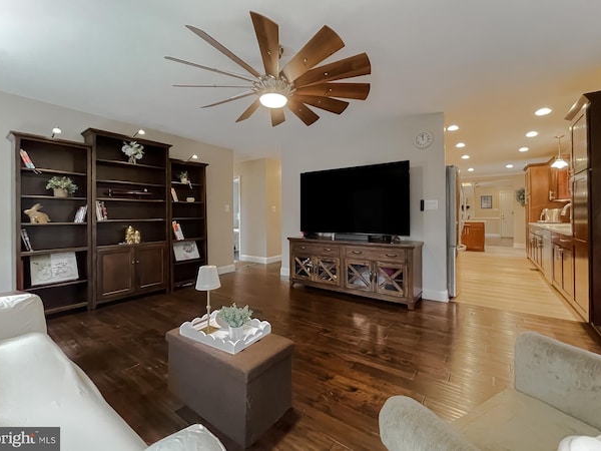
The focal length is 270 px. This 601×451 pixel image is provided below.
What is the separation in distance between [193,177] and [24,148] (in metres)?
2.09

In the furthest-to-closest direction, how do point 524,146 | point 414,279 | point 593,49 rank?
point 524,146 → point 414,279 → point 593,49

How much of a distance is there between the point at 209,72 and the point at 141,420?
275 cm

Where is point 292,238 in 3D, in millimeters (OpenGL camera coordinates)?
(-114, -200, -4356)

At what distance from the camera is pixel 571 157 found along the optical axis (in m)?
3.03

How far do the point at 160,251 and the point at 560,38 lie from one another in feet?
16.1

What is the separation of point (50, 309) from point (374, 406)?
3.68m

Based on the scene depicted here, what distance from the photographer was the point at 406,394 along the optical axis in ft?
5.66

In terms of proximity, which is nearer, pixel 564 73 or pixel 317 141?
pixel 564 73

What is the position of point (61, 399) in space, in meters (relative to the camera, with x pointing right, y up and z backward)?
(-0.83, -0.61, -0.96)

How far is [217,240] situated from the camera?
17.2 ft

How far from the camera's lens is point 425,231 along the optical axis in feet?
12.1

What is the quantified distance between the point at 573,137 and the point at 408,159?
174cm

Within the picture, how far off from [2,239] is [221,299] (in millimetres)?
2468

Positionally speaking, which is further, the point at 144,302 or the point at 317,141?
the point at 317,141

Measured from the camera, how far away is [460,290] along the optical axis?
13.3 feet

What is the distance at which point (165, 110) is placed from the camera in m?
3.53

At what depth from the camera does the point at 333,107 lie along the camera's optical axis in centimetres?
252

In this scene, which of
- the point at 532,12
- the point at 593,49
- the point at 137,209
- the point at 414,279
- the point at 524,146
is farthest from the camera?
the point at 524,146

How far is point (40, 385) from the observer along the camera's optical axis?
104 cm

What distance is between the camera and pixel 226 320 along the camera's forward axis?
1.52 metres

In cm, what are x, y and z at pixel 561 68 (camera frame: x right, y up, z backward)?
(249, 149, -250)

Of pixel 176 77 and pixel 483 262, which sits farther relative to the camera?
pixel 483 262
